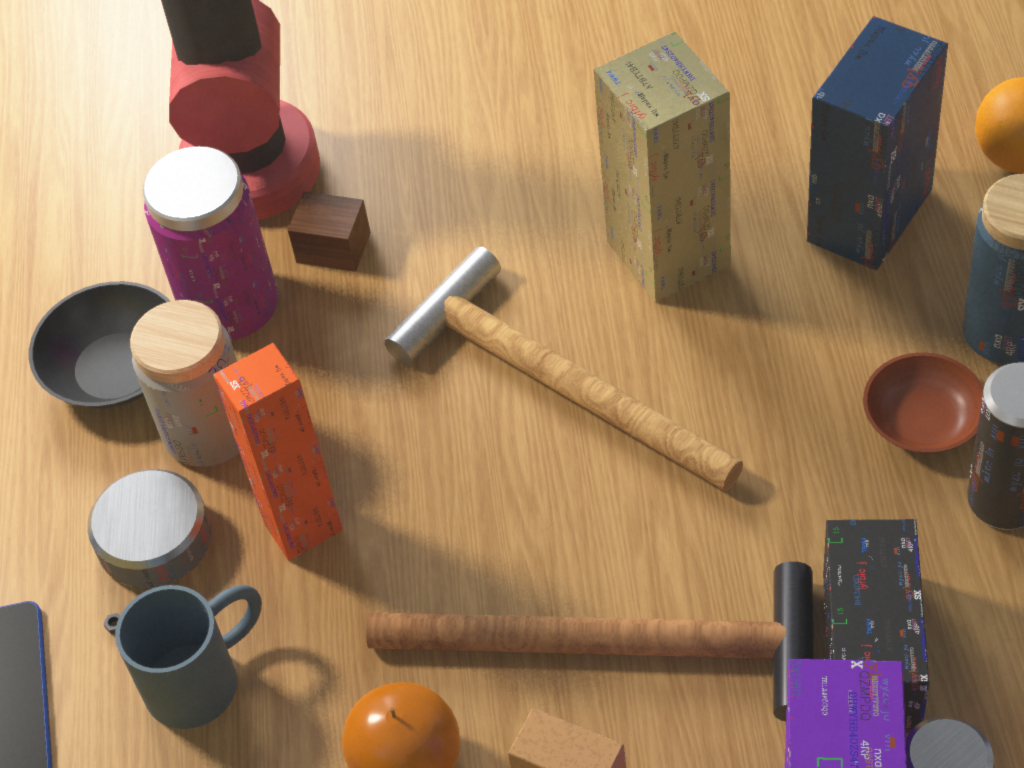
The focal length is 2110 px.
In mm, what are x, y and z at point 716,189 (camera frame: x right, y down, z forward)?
(152, -145, 1568)

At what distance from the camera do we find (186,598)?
143.1 centimetres

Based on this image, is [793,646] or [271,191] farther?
[271,191]

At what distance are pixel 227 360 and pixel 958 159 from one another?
61.3 cm

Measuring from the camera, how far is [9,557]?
1549 mm

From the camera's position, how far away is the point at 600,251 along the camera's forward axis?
1.670 meters

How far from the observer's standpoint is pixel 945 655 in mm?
1435

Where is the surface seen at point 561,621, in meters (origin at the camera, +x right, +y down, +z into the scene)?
(0.034, 0.163, 1.448)

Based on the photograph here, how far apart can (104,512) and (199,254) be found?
0.202 meters

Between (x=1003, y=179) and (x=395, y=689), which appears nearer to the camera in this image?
(x=395, y=689)

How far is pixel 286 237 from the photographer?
1707 millimetres

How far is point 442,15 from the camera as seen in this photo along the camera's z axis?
1.842 m

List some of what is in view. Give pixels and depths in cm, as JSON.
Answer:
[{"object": "hammer", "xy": [550, 368], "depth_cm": 157.7}]

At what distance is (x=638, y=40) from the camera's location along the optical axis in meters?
1.803

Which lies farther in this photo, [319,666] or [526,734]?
[319,666]

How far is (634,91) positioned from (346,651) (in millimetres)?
445

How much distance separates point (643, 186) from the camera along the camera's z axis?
1.535m

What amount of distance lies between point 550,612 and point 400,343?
0.251 meters
